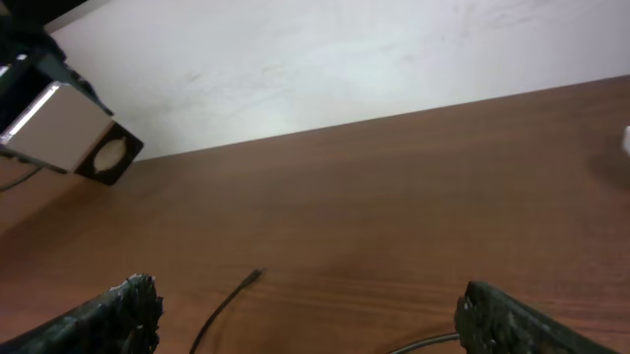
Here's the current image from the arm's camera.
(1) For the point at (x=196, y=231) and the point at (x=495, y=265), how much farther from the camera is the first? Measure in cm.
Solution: 21.2 cm.
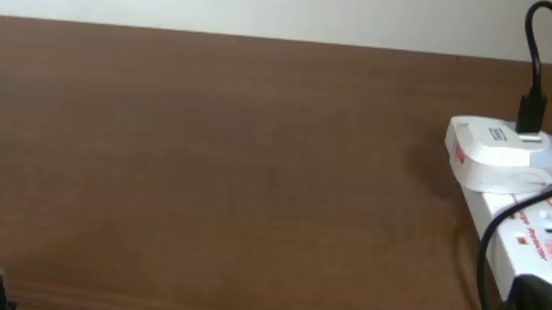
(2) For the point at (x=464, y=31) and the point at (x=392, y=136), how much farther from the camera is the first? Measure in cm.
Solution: 14.1 cm.
